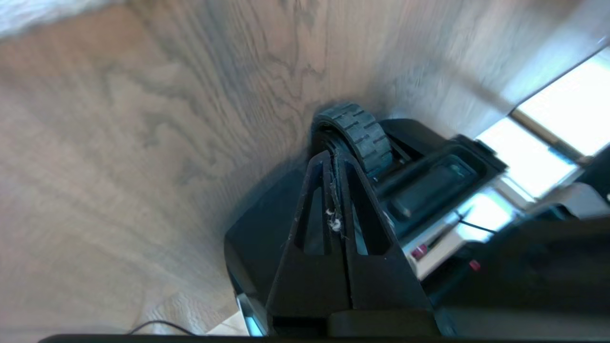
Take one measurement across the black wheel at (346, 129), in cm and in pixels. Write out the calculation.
Real size ≈ 12.3 cm
Edge pixels: (320, 112), (392, 158)
Apparent size = √((392 − 320)² + (158 − 112)²) = 85 px
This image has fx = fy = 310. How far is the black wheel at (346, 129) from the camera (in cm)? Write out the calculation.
Distance = focal length × real size / apparent size = 310 × 12.3 / 85 = 44.9 cm
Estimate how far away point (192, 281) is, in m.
0.67
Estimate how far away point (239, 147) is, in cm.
44.7
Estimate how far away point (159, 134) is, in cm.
34.5
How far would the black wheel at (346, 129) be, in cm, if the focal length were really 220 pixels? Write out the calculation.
Distance = focal length × real size / apparent size = 220 × 12.3 / 85 = 31.8 cm
